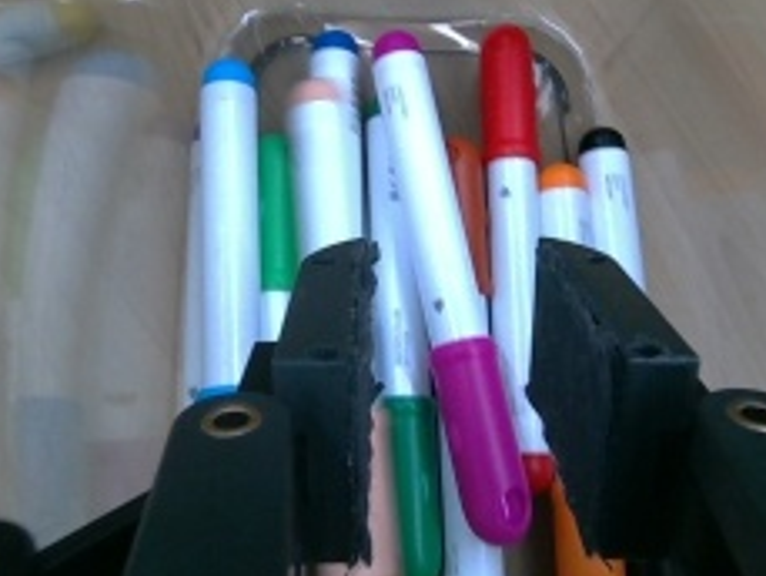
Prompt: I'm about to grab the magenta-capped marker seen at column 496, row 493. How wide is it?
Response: Best guess: 1.5 centimetres.

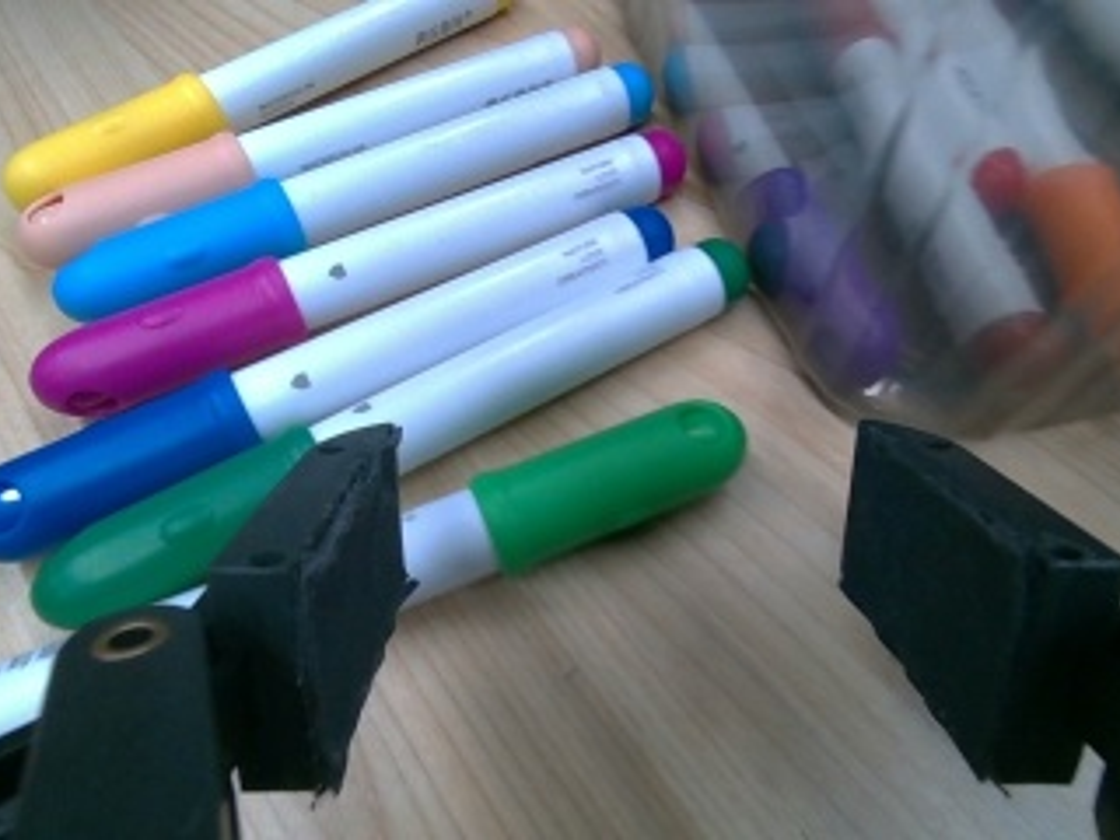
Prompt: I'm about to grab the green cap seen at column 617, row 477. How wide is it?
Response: Best guess: 1.5 centimetres.

